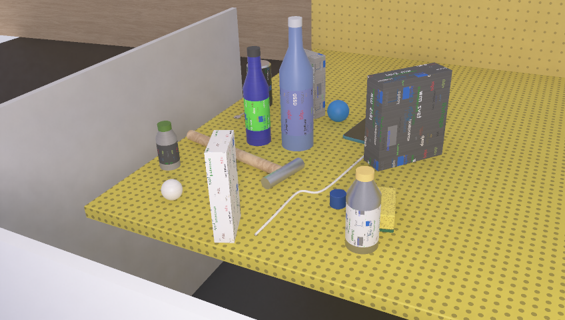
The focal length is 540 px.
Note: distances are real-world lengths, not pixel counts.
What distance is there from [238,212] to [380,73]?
0.413 m

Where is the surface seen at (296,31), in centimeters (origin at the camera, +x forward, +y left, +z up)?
(114.9, -3.0, 27.4)

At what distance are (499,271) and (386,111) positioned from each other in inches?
15.29

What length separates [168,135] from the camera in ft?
3.828

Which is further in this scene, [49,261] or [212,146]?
[212,146]

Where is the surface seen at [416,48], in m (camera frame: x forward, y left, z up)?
(1.791, -0.445, 0.370)

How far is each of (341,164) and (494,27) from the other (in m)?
0.804

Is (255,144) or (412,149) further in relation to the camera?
(255,144)

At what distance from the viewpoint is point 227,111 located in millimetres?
1483

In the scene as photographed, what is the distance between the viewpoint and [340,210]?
104.0 cm

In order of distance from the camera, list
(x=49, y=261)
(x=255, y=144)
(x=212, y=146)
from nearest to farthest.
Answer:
(x=49, y=261)
(x=212, y=146)
(x=255, y=144)

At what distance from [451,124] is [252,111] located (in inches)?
20.07

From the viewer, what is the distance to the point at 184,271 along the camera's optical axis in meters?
2.091

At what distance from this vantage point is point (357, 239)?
2.980ft

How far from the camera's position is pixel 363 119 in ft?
4.542

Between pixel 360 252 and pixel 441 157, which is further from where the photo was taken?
pixel 441 157

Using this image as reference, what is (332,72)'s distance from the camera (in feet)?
5.682

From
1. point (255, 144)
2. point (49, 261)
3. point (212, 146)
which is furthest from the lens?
point (255, 144)

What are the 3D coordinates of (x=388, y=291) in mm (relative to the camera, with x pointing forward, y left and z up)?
(838, -164, -204)

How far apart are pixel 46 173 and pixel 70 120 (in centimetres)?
15.2

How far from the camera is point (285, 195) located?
1094mm

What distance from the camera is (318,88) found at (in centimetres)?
138.2

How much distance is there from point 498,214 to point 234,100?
53.30 inches
